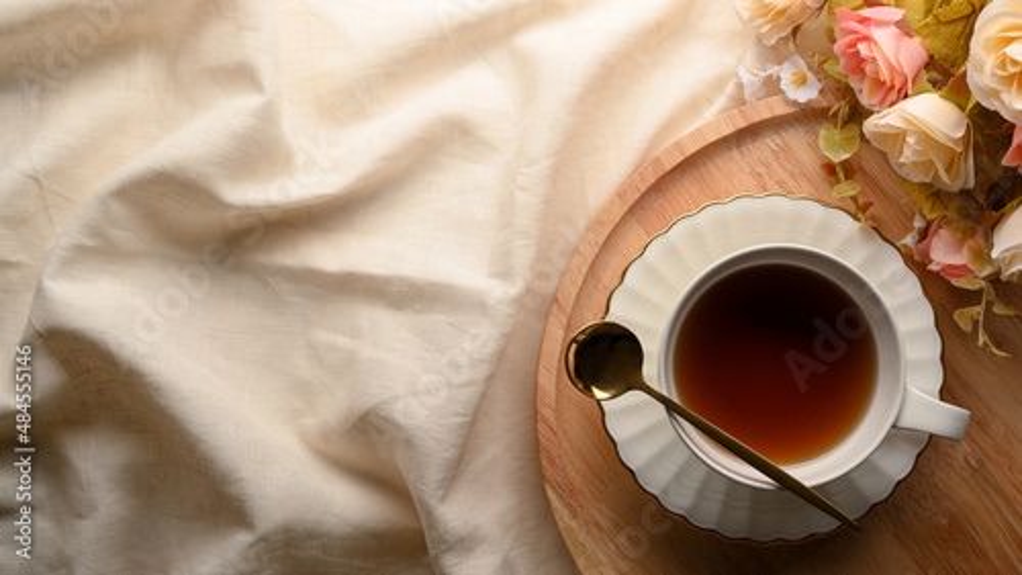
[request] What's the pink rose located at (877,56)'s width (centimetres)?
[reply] I'd put it at 4.3 centimetres.
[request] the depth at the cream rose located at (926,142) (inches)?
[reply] 21.4 inches from the camera.
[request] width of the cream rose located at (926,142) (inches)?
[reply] I'd estimate 1.8 inches.
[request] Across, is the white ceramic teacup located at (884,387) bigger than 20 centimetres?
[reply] no
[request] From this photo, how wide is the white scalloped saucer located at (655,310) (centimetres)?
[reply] Looks like 14.4 centimetres.
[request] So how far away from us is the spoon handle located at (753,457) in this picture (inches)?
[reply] Maybe 21.0 inches.
